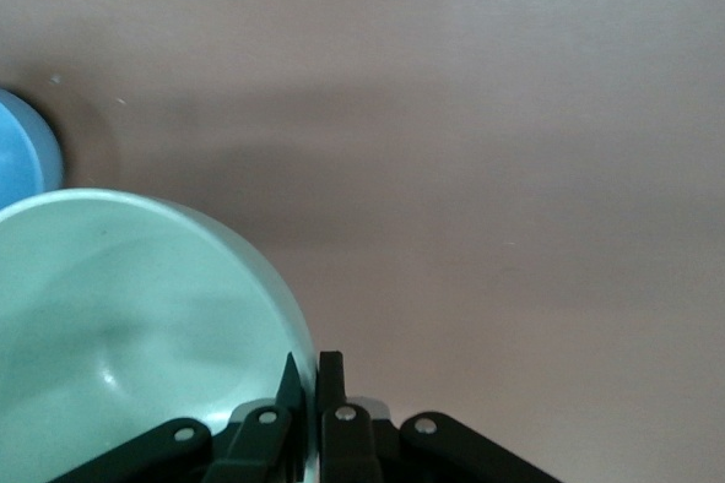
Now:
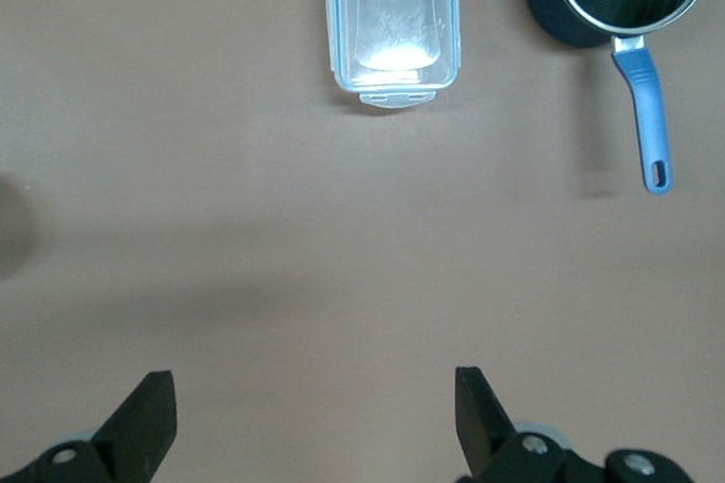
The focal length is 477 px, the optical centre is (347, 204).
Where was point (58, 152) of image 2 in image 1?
[155, 48]
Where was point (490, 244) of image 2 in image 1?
out of view
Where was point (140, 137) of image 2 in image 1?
[272, 21]
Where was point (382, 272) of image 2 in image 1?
[657, 251]
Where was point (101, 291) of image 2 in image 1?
hidden
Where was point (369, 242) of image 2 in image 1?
[644, 201]
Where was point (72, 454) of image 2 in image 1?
on the gripper
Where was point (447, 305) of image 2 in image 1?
out of view
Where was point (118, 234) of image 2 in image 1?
[245, 172]
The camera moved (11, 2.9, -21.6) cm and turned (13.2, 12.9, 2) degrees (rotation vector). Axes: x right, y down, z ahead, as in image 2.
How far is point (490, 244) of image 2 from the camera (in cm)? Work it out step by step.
Match in image 1: out of view, so can't triangulate
Estimated depth: about 60.4 cm
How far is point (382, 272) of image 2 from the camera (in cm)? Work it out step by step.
Match in image 1: (657, 251)
Lens distortion: small
Corrected for the turn = (657, 251) rotated by (-13.2, -12.9, -2) degrees = (535, 347)
Disparity in x = 535 - 382 = 153 px
Pixels from centre = 535 - 347 = 188 px
Depth = (focal length * move right - pixels from centre * move ahead) / disparity = (477 * 11 - 188 * (-21.6)) / 153 = (5247 - (-4060.8)) / 153 = 9307.8 / 153 = 60.8 cm
